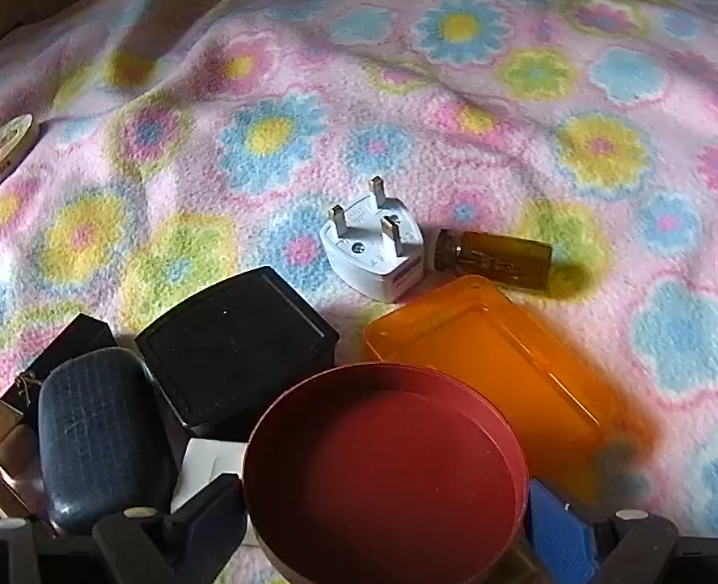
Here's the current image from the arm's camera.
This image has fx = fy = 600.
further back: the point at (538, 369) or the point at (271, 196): point at (271, 196)
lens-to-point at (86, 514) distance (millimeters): 166
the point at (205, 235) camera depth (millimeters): 293
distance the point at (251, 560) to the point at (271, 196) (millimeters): 181
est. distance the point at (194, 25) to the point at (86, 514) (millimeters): 416
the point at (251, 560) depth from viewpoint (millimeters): 174
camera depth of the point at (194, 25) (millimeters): 459
